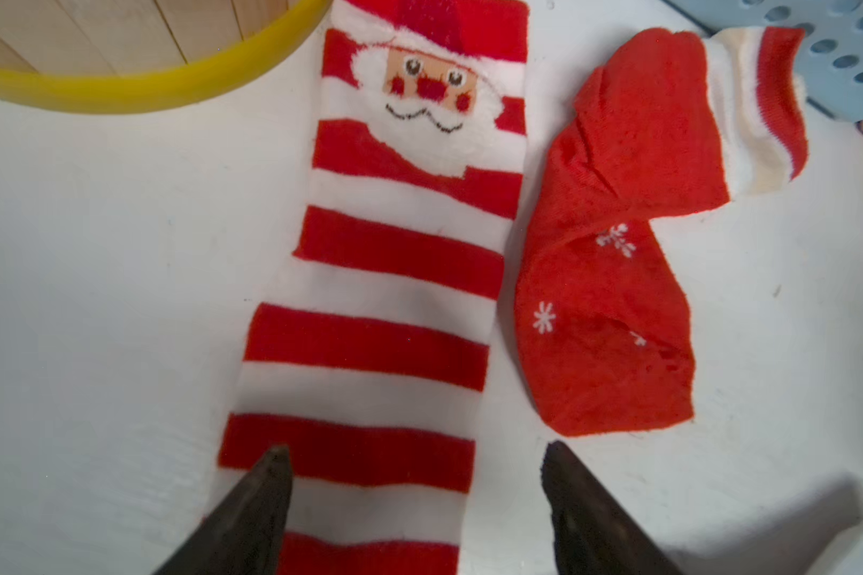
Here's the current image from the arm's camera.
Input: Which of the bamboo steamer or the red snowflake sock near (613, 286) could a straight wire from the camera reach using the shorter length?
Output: the bamboo steamer
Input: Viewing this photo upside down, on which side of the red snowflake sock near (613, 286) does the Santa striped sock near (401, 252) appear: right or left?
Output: right
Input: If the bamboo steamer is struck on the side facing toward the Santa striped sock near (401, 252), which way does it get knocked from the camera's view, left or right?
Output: left
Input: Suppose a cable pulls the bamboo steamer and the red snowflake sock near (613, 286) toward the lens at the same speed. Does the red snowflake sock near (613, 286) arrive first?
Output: no
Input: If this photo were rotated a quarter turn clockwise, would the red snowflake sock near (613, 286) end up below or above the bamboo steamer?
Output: below
